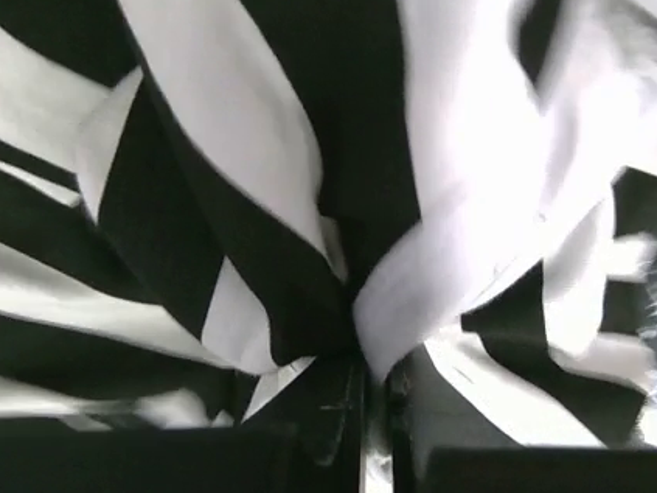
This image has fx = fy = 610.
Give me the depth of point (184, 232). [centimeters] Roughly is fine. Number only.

16

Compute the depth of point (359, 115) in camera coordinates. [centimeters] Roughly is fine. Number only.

15

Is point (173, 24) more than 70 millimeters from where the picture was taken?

yes

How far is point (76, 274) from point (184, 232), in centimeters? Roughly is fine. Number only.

4

